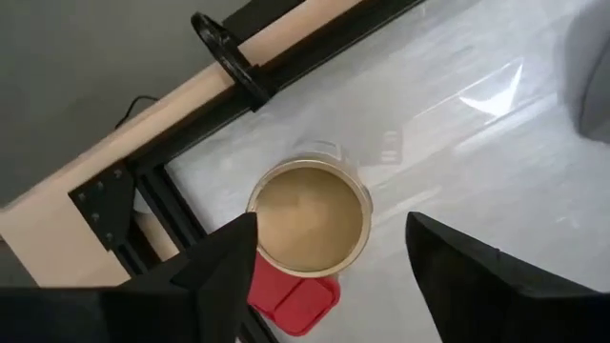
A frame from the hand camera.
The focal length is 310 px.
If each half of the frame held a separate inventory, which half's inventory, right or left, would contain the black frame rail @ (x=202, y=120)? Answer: left
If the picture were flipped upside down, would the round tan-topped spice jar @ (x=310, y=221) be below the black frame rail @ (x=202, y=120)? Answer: no
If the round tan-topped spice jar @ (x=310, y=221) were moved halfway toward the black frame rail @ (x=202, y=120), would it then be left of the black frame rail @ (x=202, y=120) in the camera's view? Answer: no
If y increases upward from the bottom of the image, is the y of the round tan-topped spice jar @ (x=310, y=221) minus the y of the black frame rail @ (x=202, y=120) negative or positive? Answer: negative
